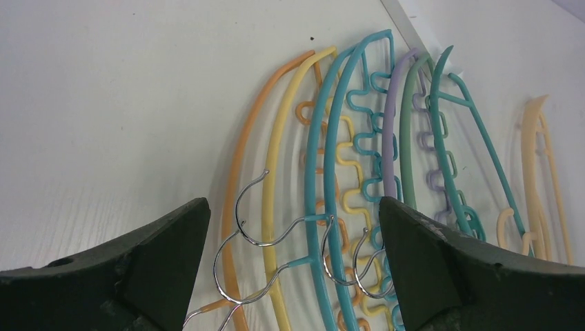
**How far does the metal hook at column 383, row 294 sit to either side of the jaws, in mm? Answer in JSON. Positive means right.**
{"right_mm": 82}

